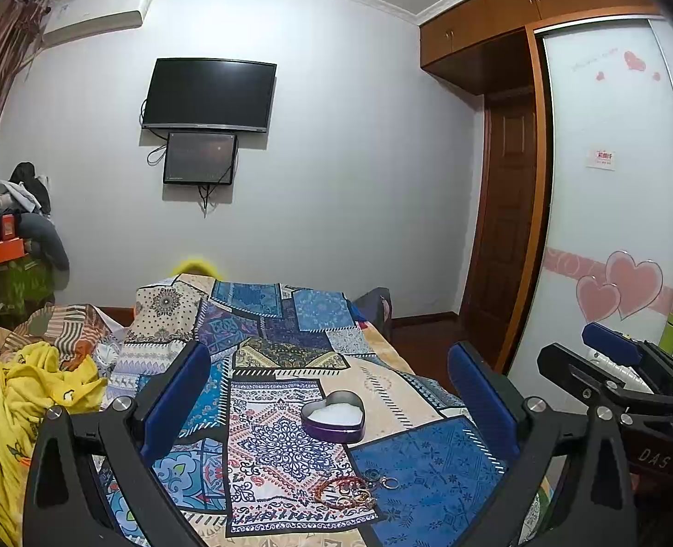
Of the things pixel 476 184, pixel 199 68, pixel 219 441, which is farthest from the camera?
pixel 476 184

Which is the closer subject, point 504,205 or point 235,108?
point 235,108

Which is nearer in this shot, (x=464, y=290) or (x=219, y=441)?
(x=219, y=441)

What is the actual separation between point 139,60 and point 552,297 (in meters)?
2.520

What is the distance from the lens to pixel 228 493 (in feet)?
0.776

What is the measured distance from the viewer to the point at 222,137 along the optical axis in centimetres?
130.1

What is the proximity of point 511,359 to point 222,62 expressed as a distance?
2204mm

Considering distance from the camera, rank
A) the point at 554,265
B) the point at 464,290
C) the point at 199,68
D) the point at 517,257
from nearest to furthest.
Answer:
the point at 554,265 → the point at 199,68 → the point at 517,257 → the point at 464,290

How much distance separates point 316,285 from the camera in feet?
6.017

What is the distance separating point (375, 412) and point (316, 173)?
1.466 m

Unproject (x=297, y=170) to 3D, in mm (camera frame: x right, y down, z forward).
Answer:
(-224, -605, 1578)

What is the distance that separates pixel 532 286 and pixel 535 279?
3.5 centimetres

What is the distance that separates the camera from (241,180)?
4.834 ft

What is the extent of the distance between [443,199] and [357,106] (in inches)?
37.87

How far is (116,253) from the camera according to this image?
50.60 inches

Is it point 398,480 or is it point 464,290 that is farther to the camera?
point 464,290

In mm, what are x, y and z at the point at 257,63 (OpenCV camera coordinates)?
(-441, -1184, 1233)

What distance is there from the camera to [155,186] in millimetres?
1291

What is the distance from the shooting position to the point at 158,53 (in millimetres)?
1031

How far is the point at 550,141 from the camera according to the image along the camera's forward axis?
3.006 feet

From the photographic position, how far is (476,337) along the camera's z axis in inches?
82.10

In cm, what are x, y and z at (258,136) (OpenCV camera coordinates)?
(-44.1, -77.5, 143.4)

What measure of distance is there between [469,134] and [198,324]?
7.732 feet
